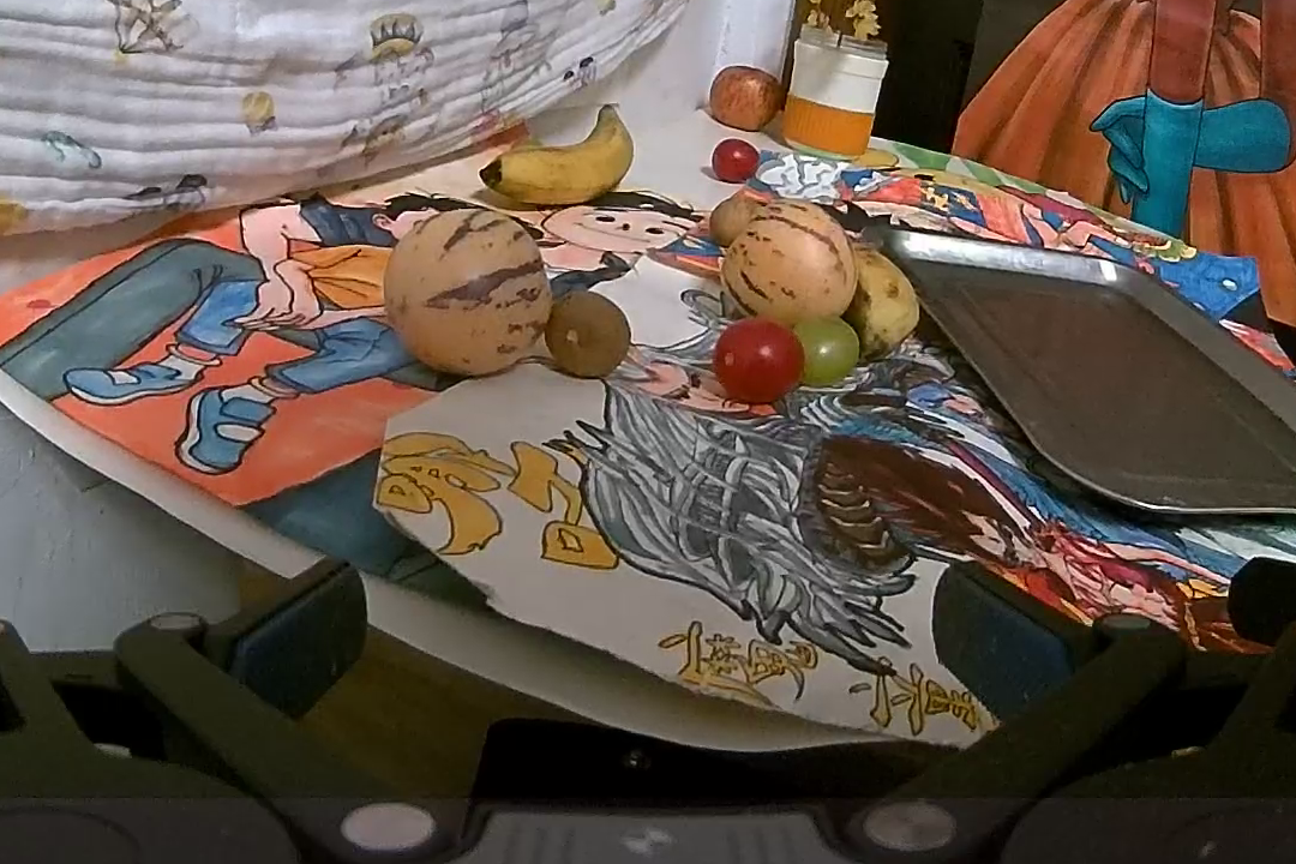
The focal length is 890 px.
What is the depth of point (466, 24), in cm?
40.4
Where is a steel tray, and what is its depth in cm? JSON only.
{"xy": [1137, 395], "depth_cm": 36.5}
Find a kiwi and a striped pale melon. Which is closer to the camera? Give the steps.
Kiwi: pixel (591, 336), depth ≈ 28.3 cm
Striped pale melon: pixel (471, 298), depth ≈ 25.3 cm
Depths: 25.3 < 28.3
Closer to the camera: striped pale melon
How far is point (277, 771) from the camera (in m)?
0.06
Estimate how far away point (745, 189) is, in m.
0.59
